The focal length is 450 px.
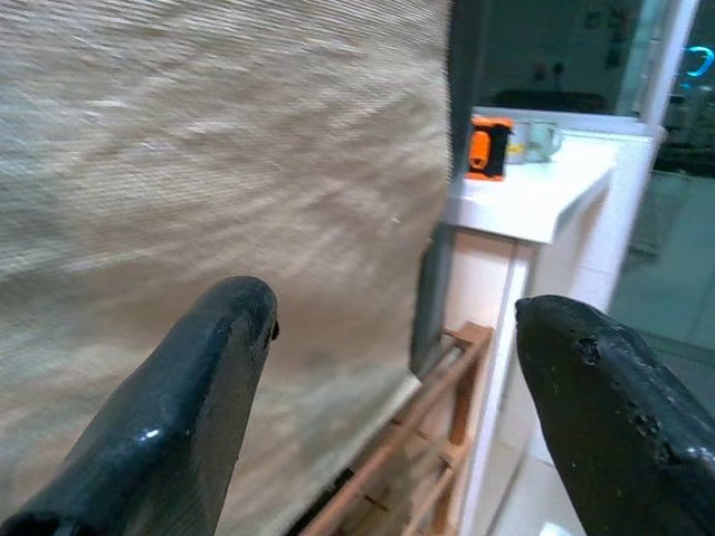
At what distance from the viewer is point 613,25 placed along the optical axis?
2.852ft

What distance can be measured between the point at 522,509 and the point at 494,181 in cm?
76.4

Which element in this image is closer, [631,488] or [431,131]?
[631,488]

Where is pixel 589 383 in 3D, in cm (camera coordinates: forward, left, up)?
(7.2, -3.7, -2.0)

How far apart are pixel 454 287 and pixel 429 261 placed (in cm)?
20.4

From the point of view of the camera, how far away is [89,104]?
132 mm

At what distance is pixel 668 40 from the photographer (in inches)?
32.27

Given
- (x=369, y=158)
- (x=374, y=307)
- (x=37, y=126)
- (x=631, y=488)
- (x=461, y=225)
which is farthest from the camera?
(x=461, y=225)

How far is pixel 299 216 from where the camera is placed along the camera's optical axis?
213 mm

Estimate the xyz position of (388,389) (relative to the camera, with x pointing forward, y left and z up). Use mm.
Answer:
(361, -24, -102)

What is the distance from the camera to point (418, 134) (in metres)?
0.283

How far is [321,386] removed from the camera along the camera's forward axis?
0.893 feet

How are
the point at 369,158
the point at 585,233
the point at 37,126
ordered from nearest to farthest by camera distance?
the point at 37,126 < the point at 369,158 < the point at 585,233

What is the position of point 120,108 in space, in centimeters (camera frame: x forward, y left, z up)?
(13.8, 7.2, 4.6)

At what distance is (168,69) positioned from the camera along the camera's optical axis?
0.479ft

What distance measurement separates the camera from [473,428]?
0.614 metres

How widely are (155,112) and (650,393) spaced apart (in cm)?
15.0

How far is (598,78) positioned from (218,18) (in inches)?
37.58

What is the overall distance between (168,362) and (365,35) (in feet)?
0.662

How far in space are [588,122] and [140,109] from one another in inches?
37.28

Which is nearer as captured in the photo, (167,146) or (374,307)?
(167,146)

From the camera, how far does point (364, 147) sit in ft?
0.785

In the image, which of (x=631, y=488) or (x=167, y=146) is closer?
(x=631, y=488)
